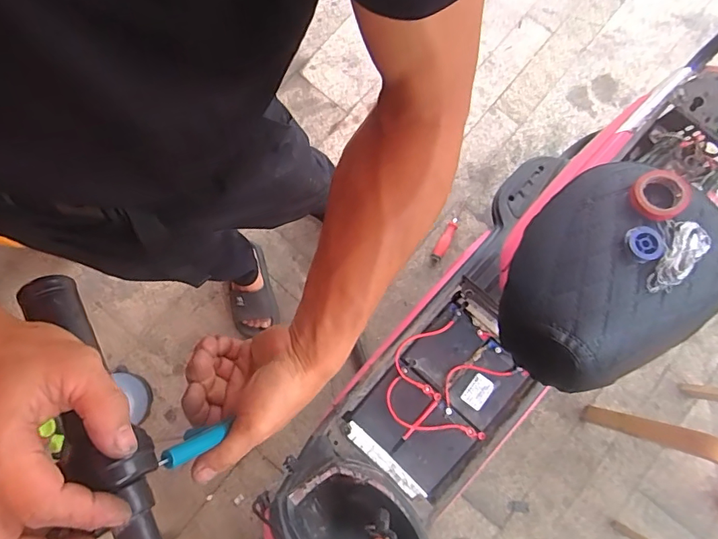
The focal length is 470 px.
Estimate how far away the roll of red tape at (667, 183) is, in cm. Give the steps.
Edge pixels: (629, 195), (692, 195)
Actual size ≈ 7.4 cm
Apparent size = 692 − 629 = 63 px
Depth = focal length × actual size / apparent size = 470 × 7.4 / 63 = 55.2 cm
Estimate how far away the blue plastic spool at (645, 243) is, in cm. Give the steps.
Edge pixels: (625, 242), (665, 242)
Actual size ≈ 4.6 cm
Apparent size = 665 − 625 = 40 px
Depth = focal length × actual size / apparent size = 470 × 4.6 / 40 = 54.0 cm
